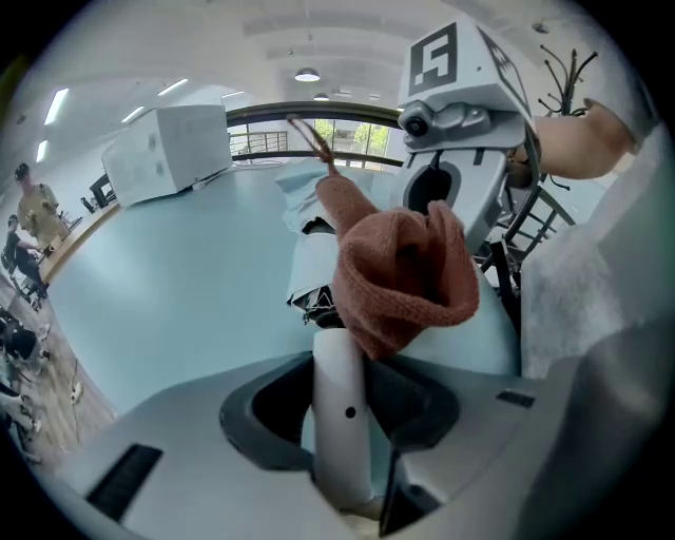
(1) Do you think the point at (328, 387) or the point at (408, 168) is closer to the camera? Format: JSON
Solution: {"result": "point at (328, 387)"}
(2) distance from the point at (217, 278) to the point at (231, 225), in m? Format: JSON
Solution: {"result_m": 0.118}
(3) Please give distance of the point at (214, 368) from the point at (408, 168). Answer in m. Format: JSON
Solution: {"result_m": 0.238}
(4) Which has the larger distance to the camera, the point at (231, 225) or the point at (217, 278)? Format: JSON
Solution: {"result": "point at (231, 225)"}
